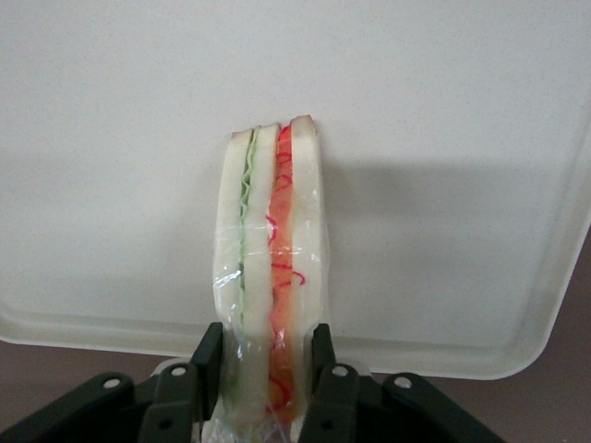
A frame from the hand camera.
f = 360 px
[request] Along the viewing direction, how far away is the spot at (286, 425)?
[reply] Around 0.140 m.
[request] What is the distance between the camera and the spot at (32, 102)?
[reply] Around 0.195 m.
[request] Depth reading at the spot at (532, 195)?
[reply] Around 0.199 m.
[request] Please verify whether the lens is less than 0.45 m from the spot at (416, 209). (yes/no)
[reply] Yes.
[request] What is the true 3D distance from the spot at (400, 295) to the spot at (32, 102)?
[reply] Around 0.239 m.
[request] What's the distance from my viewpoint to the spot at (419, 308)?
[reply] Around 0.226 m.
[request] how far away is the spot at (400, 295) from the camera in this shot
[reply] Around 0.223 m.
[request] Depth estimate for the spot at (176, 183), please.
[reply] Around 0.207 m.
